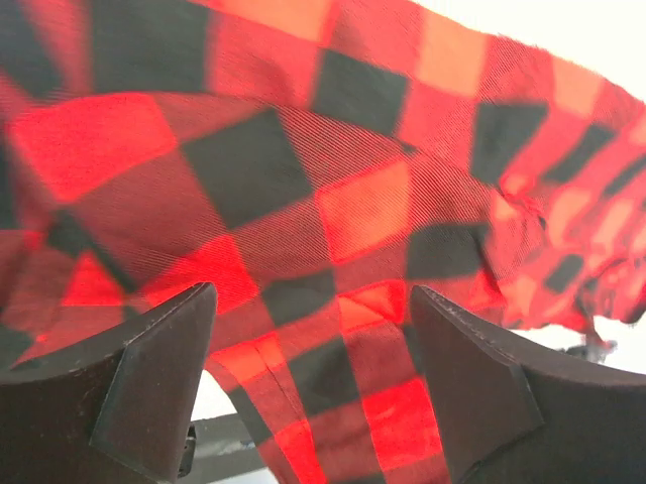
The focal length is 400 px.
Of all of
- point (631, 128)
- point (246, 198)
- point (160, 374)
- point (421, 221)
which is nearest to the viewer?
point (160, 374)

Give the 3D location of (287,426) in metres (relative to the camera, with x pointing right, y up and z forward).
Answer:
(-0.017, -0.110, 0.240)

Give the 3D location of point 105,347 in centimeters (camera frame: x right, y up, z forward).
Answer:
(-4.6, -2.2, 8.6)

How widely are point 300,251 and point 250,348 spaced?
78mm

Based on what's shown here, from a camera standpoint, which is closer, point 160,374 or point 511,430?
point 511,430

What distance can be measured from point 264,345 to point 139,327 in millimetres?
133

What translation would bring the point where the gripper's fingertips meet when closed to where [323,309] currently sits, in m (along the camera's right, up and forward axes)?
(0.006, -0.017, 0.072)

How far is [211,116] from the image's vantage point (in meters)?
0.142

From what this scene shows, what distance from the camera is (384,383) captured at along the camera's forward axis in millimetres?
249

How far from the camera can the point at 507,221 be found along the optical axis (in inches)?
7.79

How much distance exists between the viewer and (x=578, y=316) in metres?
0.405

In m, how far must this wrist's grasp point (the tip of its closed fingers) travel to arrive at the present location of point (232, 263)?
0.043

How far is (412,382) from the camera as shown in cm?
24.9

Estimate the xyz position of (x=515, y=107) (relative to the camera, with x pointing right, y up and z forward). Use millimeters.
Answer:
(90, 62, 176)

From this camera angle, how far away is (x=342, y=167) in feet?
0.536

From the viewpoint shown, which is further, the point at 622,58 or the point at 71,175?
the point at 622,58

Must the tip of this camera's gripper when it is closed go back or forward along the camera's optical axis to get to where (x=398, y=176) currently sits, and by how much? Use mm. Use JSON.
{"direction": "forward", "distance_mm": 21}

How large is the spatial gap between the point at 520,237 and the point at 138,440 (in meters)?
0.205

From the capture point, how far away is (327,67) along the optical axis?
0.144 metres

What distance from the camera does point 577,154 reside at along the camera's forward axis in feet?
0.706

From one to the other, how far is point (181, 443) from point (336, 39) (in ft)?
0.467

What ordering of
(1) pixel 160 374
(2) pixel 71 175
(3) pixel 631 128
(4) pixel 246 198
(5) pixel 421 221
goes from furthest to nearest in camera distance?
(3) pixel 631 128, (5) pixel 421 221, (4) pixel 246 198, (2) pixel 71 175, (1) pixel 160 374

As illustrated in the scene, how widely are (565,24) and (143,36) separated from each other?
19.9 cm

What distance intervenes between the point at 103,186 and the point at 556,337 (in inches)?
19.89

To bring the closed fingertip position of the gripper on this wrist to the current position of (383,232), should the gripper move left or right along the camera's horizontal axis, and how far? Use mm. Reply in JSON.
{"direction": "right", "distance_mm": 33}

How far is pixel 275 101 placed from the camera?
14.6cm
